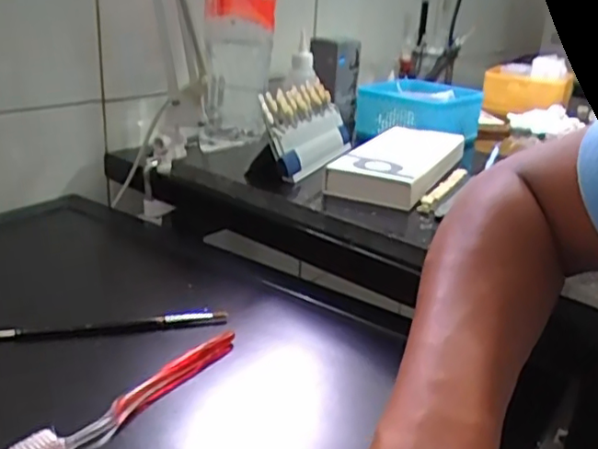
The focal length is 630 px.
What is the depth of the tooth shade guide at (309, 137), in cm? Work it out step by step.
Opposite edges: (267, 91), (299, 181)
Real size ≈ 11.0 cm
Apparent size = sqrt((299 - 267)^2 + (181 - 91)^2) = 96 px
Depth = focal length * real size / apparent size = 630 * 11.0 / 96 = 72.2 cm
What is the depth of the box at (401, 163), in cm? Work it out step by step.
Opposite edges: (323, 192), (463, 136)
Real size ≈ 16.3 cm
Apparent size = sqrt((463 - 323)^2 + (192 - 136)^2) = 151 px
Depth = focal length * real size / apparent size = 630 * 16.3 / 151 = 68.0 cm
